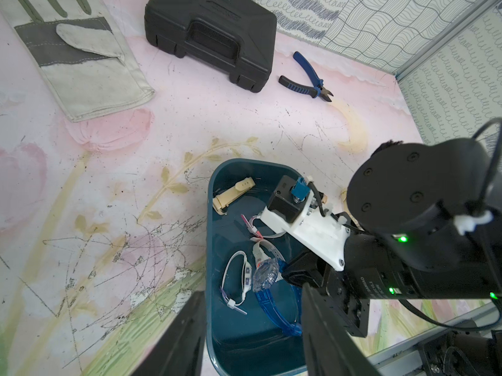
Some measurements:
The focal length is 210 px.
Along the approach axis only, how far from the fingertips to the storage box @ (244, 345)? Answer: 9.4 cm
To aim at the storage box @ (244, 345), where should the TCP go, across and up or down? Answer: left by 1.3 cm and down by 21.3 cm
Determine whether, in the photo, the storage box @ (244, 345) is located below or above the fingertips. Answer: below
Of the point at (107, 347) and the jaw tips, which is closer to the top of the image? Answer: the jaw tips
